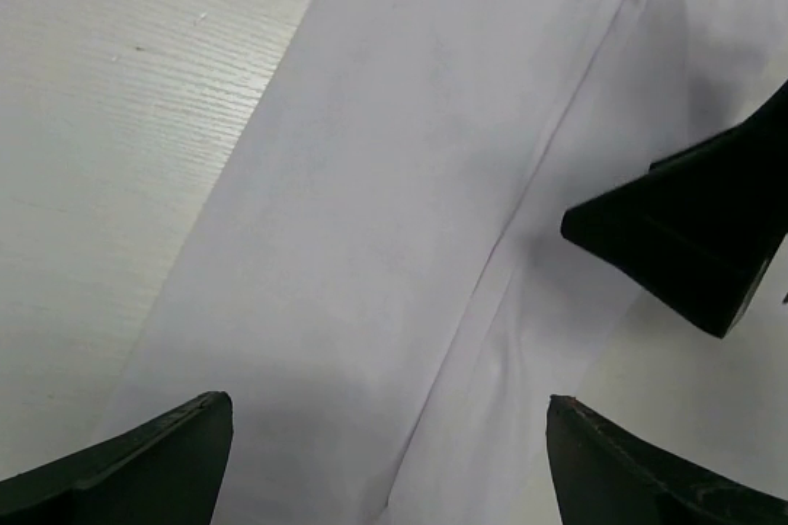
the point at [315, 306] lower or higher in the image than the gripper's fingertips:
Higher
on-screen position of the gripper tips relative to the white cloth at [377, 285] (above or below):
Below
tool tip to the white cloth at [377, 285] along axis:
11.6 cm
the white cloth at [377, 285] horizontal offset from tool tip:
Left by 1.0 cm
